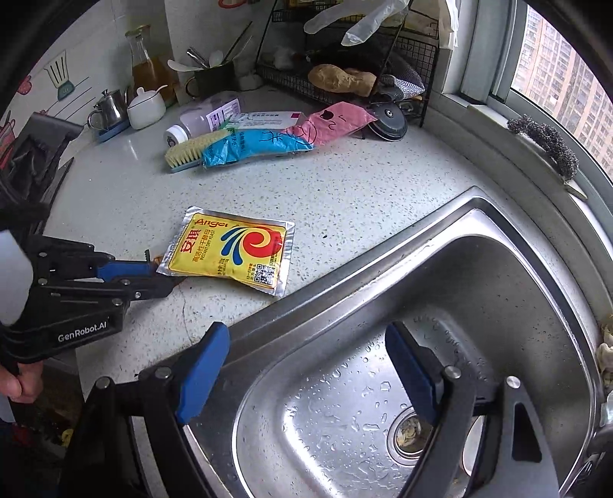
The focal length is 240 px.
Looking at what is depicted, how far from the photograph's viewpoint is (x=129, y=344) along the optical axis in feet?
0.457

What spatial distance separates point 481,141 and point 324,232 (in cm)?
28.3

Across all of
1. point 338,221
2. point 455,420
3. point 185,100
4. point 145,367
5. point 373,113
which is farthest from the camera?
point 185,100

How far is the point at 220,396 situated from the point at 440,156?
15.11 inches

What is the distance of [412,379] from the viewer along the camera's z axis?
76mm

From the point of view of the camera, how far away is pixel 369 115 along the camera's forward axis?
245 mm

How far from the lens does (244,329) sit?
5.75 inches

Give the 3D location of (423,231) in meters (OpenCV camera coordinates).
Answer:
(0.107, -0.029, 0.194)

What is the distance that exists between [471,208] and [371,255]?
0.155 meters

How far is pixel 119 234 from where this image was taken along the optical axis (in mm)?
201

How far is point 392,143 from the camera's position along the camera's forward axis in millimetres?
285

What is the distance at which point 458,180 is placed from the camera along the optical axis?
0.808ft

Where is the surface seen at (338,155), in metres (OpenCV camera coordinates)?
(0.037, -0.132, 0.263)

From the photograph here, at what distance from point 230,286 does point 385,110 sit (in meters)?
0.291

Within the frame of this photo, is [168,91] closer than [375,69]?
No

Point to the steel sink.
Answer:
(498,268)

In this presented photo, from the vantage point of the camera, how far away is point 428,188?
0.766 feet

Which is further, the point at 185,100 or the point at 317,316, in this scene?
the point at 185,100
